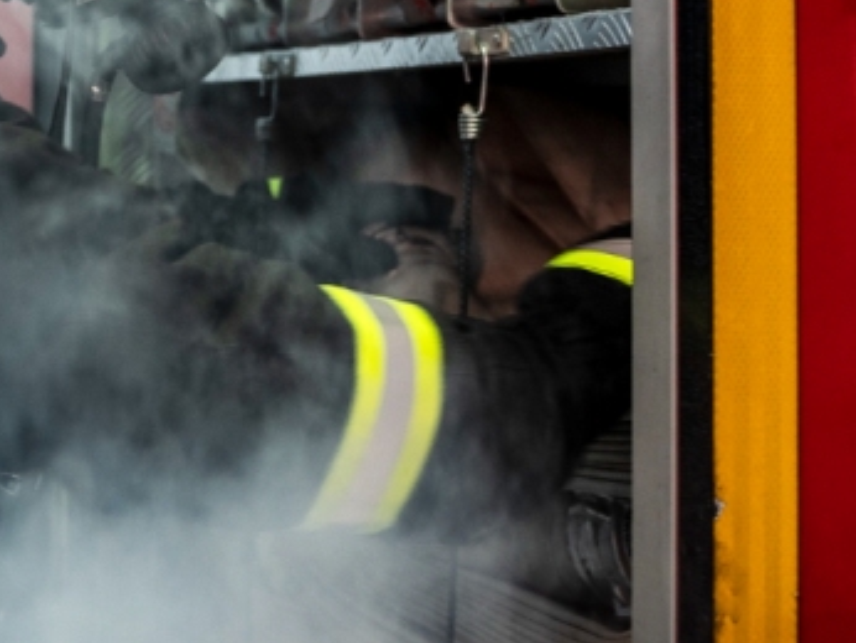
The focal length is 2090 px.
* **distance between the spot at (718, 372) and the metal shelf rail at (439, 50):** 0.535 metres.
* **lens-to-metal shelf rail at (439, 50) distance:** 1.481 metres.
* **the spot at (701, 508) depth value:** 0.969 metres.
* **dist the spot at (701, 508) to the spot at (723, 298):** 0.098 metres.
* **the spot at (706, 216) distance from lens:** 0.971 metres.
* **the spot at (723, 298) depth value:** 0.969 metres.
